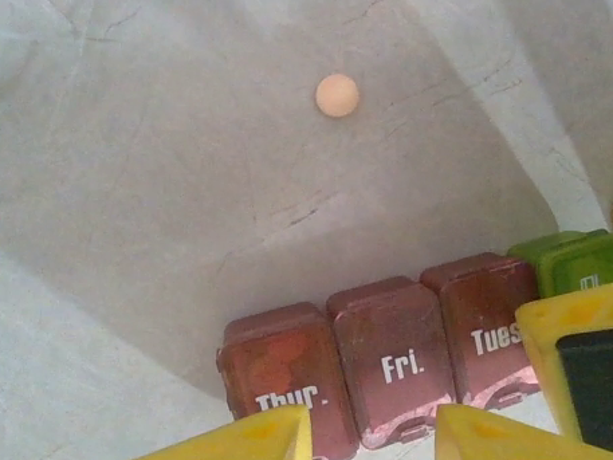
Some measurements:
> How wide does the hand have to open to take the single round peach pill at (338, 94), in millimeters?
12mm
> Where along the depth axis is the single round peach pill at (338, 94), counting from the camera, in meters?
0.14m
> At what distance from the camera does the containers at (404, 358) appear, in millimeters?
134mm
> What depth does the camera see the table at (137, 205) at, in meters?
0.13m
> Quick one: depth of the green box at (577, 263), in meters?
0.14m
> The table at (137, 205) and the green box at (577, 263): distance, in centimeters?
12cm
